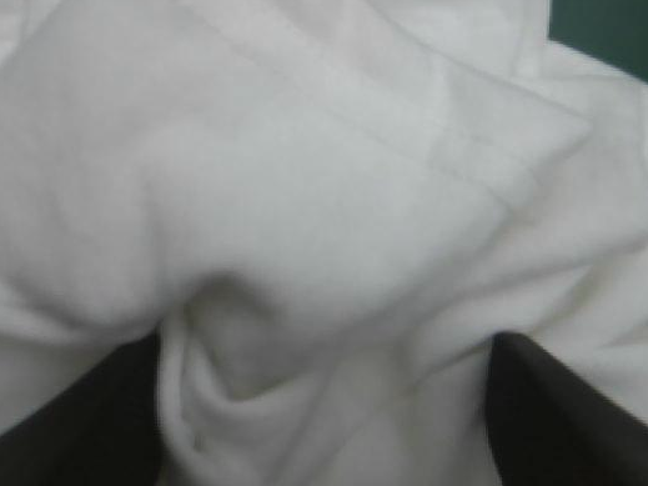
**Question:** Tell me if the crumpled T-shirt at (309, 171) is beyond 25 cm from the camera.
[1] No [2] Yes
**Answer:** 1

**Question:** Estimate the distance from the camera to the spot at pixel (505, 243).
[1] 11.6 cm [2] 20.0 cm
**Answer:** 1

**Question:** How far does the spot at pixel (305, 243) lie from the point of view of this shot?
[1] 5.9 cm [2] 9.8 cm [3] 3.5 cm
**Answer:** 2

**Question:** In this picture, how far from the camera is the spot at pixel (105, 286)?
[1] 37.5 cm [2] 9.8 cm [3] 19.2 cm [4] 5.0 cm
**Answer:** 2

